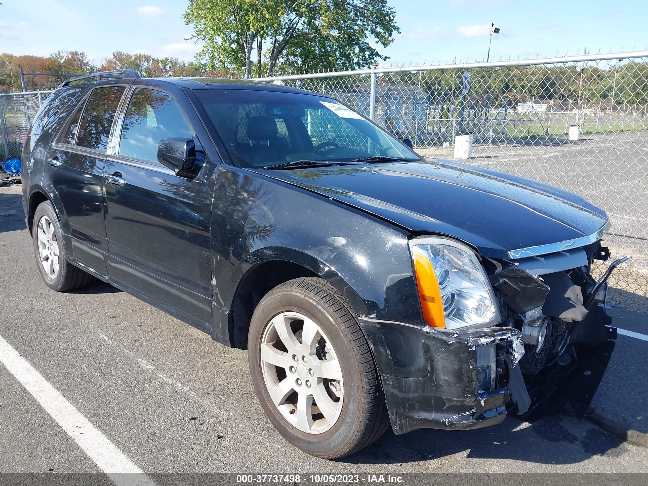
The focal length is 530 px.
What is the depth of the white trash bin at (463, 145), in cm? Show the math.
Edge pixels: (463, 134), (463, 159)
Actual size ≈ 30.3 cm
Size in the image = 159 - 134 = 25 px
Depth = focal length · actual size / size in the image = 530 · 30.3 / 25 = 642.4 cm
